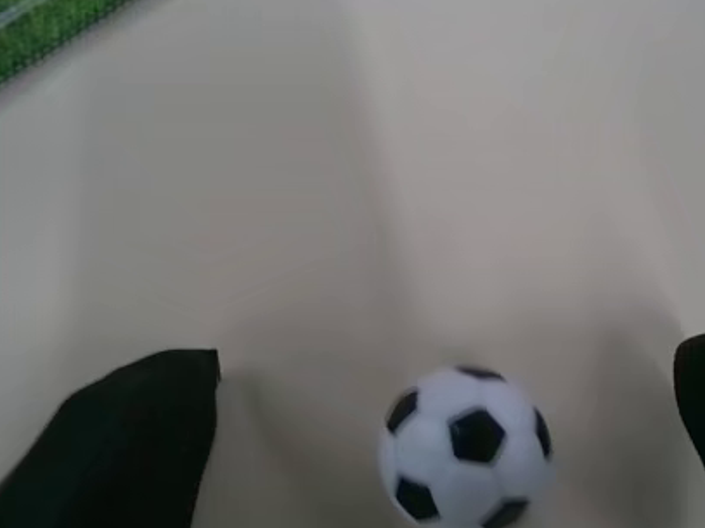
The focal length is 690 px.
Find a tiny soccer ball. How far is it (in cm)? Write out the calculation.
Location: (466, 452)
Opposite edges: (402, 393), (523, 515)
Apparent span = √((523 − 402)² + (515 − 393)²) = 172 px
Real span ≈ 2.3 cm
Depth = focal length × real span ÷ apparent span = 690 × 2.3 ÷ 172 = 9.2 cm
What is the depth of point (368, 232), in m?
0.116
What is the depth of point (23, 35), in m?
0.123
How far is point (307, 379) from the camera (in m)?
0.102
